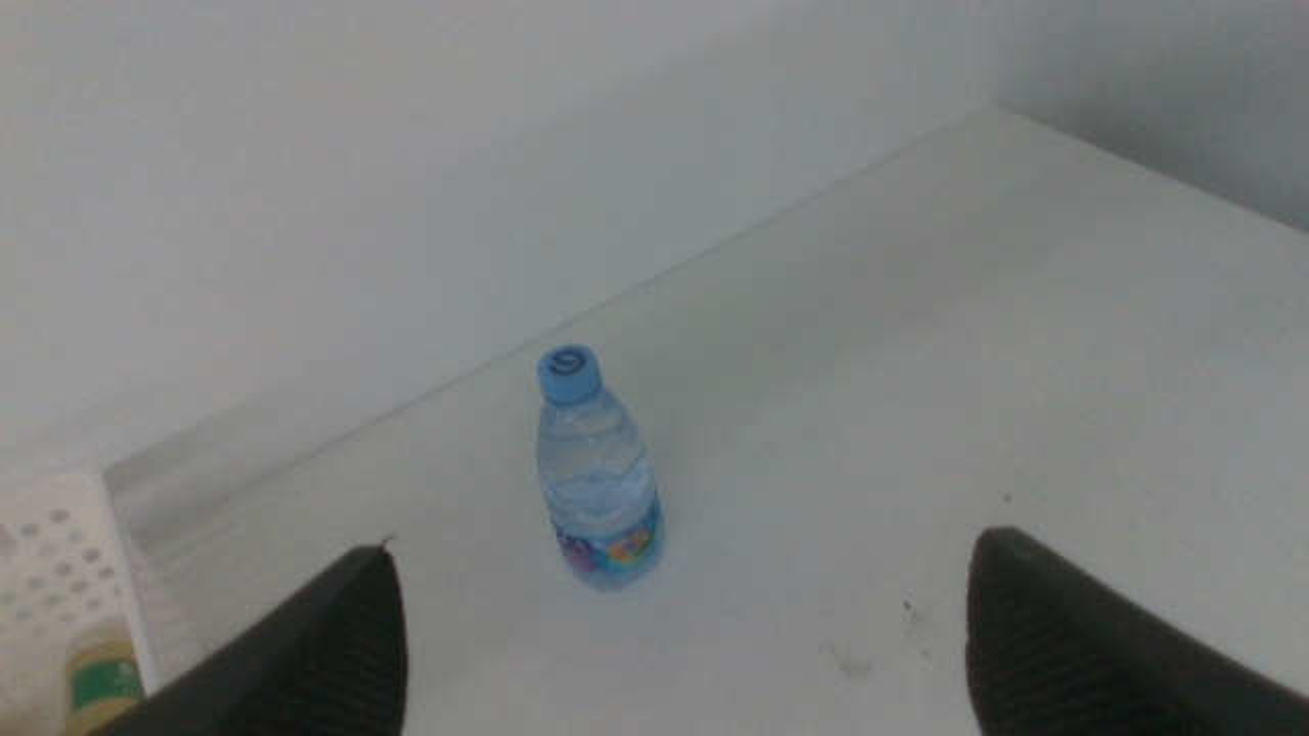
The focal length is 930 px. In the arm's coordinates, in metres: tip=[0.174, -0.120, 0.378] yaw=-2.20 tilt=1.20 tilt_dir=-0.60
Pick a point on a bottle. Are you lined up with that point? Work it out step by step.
Bottle: pixel (594, 463)
Where the gripper would land if lowered vertically: below the picture
Gap right in the picture ≈ -0.059 m
Gap up in the picture ≈ 0.261 m
Picture right, in the arm's axes = (cos(yaw), sin(yaw)) = (cos(-2.20), sin(-2.20)) = (-0.589, -0.808)
Picture up, in the arm's axes = (-sin(yaw), cos(yaw)) = (0.808, -0.589)
Move = gap right · picture right + gap up · picture up = -0.059 · (-0.589, -0.808) + 0.261 · (0.808, -0.589) = (0.246, -0.106) m
Goal = tip + move = (0.174, -0.120) + (0.246, -0.106) = (0.420, -0.226) m
Distance to move = √(0.246² + (-0.106)²) = 0.268 m
Lined up (within 0.02 m)? 0.268 ≥ 0.02, so no
